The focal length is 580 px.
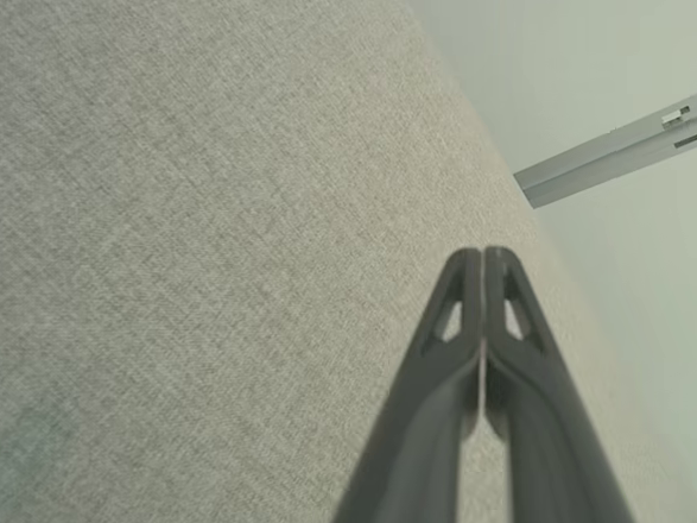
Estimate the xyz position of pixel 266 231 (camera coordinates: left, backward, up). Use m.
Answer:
(0.028, -0.217, 0.011)

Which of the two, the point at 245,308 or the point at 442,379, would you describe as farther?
the point at 245,308

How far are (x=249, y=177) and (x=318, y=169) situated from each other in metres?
0.039

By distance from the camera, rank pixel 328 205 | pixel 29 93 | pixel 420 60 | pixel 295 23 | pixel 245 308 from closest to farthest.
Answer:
pixel 29 93 → pixel 245 308 → pixel 328 205 → pixel 295 23 → pixel 420 60

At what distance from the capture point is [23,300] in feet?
0.515

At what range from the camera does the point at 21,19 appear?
17.6 cm

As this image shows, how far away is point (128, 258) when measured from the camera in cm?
17.8

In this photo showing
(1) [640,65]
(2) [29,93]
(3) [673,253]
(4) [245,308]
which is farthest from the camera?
(3) [673,253]

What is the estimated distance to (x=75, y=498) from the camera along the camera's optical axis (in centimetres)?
15.3

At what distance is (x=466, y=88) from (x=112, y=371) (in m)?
0.671

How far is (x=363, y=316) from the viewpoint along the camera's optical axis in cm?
24.1

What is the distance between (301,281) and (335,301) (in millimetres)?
18

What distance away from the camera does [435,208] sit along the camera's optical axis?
1.031 feet

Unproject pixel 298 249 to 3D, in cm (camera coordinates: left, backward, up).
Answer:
(1.8, -22.6, 0.5)

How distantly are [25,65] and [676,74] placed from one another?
70.1cm

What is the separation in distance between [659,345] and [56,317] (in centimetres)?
94.7

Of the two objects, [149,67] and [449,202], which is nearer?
[149,67]

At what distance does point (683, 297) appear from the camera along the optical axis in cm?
82.6

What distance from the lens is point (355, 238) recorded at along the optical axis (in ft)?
0.830

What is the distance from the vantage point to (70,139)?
0.176 metres

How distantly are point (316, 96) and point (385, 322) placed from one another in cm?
10.6

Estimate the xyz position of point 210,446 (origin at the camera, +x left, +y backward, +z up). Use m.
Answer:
(0.039, -0.180, -0.053)

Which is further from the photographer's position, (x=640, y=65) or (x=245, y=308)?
(x=640, y=65)
